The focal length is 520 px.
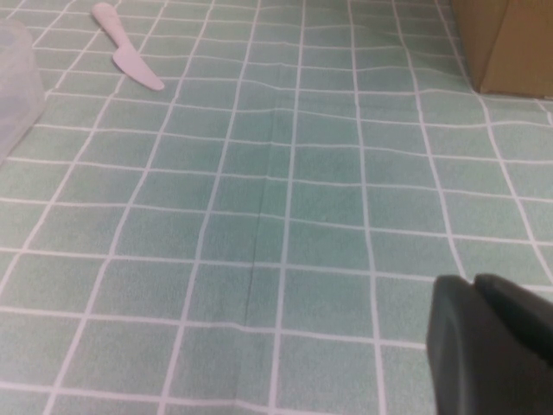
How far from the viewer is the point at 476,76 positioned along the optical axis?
422 millimetres

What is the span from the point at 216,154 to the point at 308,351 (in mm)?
167

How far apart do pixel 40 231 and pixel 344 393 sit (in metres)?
0.195

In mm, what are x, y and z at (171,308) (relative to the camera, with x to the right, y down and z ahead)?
(-49, 48, 264)

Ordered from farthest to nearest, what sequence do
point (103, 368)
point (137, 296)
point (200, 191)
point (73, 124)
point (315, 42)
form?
point (315, 42) → point (73, 124) → point (200, 191) → point (137, 296) → point (103, 368)

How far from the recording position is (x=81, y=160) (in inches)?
13.98

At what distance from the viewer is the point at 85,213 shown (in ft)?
1.040

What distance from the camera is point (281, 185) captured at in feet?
1.105

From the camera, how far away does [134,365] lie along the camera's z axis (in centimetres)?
24.0

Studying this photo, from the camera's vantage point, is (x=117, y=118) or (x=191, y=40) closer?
(x=117, y=118)

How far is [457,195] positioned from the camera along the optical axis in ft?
1.072

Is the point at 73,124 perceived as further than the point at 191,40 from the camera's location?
No

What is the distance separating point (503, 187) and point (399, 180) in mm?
64

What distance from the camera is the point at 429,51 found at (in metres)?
0.469

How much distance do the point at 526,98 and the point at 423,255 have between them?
20.1 centimetres

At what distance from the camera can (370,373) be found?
9.31 inches

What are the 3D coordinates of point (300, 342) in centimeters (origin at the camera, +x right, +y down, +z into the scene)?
(1.5, 6.2, 24.8)

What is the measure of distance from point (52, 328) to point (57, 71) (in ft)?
0.884

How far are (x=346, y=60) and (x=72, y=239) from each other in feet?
0.932

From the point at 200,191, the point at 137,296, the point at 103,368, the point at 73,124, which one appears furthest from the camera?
the point at 73,124

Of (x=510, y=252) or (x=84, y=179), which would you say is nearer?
(x=510, y=252)

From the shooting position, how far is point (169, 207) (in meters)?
0.321

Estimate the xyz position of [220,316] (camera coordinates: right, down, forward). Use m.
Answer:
(-0.024, 0.051, 0.259)
